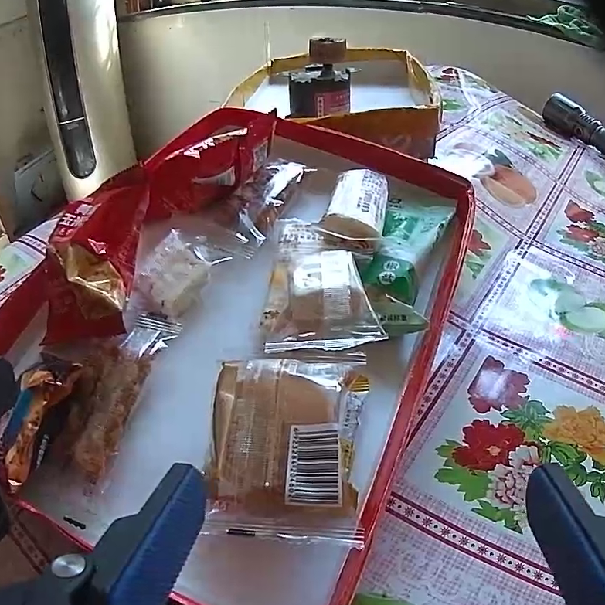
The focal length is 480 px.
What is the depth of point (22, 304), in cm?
19.9
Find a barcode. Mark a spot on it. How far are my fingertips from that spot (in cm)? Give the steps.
Where the fingertips would meet: pixel (368, 477), depth ≈ 12.9 cm
Barcode: pixel (314, 483), depth ≈ 15.5 cm
Ahead = object depth − fingertip depth = 15.5 − 12.9 = 2.6 cm
Right of the fingertips ≈ -1.8 cm
Down from the fingertips ≈ 1.0 cm
Distance = √(ahead² + right² + down²) = √(2.6² + (-1.8)² + 1.0²) = 3.3 cm
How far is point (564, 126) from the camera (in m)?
0.531
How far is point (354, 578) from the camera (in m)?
0.148
